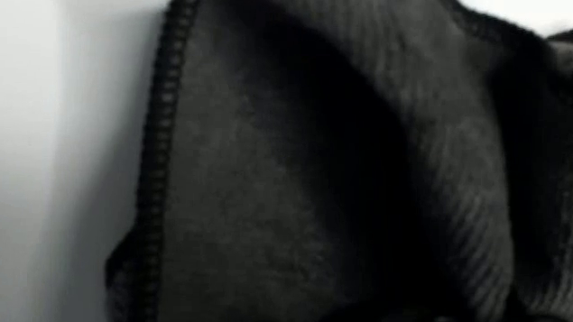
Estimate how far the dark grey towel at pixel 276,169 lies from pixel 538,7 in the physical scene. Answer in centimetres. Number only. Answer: 10.6
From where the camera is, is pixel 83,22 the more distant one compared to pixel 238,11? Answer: yes
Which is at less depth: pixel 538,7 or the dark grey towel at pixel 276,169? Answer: dark grey towel at pixel 276,169
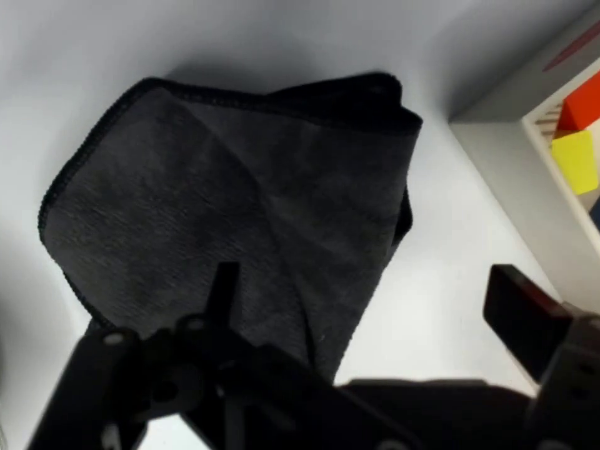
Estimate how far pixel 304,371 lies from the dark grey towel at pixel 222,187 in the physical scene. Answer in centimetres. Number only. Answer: 12.4
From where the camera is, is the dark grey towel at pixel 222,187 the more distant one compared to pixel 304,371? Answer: yes
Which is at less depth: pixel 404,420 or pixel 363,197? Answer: pixel 404,420
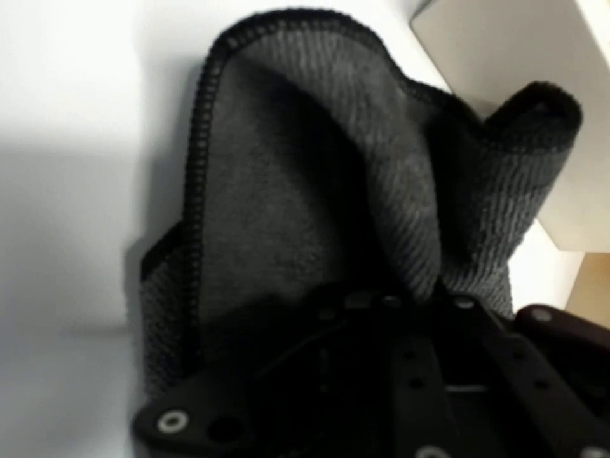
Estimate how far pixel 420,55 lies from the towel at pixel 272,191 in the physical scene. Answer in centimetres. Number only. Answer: 10.2
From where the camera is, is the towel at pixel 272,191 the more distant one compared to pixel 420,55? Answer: no
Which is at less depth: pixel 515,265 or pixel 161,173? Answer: pixel 161,173
